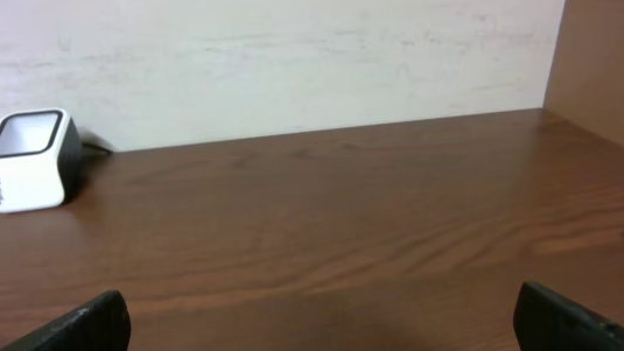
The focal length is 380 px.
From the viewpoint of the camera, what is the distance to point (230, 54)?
0.550 metres

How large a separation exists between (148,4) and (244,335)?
44.3 cm

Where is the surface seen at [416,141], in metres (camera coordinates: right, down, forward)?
(0.160, -0.051, 0.575)

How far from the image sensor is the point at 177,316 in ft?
0.996

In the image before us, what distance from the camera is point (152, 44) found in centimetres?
52.6

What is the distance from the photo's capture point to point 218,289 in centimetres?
32.8

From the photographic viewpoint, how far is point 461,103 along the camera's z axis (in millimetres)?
651

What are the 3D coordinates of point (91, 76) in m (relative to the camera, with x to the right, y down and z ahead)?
(-0.309, -0.139, 0.532)

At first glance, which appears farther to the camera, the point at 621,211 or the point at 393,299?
the point at 621,211

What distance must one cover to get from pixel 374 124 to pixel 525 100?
0.279m

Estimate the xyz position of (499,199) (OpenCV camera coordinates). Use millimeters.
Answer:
(216, 28, 431)

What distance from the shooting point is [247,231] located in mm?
399

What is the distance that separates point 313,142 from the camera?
58.9 centimetres

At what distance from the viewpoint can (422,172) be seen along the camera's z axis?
1.624 ft

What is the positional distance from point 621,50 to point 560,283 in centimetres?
40.3

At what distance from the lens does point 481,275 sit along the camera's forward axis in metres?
0.329

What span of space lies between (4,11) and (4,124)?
143mm

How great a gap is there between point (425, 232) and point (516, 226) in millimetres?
96

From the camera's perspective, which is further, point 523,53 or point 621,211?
point 523,53

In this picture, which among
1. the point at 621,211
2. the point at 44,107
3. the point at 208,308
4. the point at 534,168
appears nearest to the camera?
the point at 208,308

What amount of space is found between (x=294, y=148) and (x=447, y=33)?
0.299 metres

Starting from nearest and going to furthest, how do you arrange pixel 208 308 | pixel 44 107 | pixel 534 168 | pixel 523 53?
pixel 208 308 < pixel 534 168 < pixel 44 107 < pixel 523 53

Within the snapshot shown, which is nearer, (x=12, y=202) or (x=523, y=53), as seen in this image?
(x=12, y=202)
